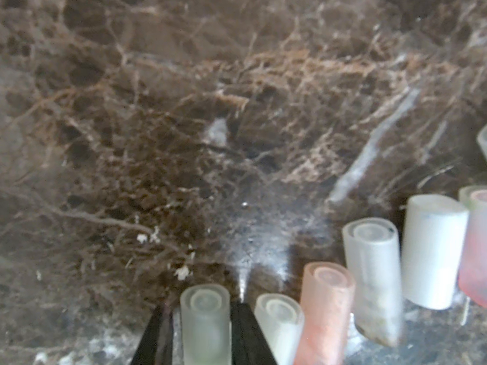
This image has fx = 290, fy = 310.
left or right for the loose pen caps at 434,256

In the photo, the loose pen caps at 434,256 is found to the right of the gripper.

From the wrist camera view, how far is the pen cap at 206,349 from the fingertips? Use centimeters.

From the end effector fingertips to the pen cap at 206,349 it is 0.8 cm.

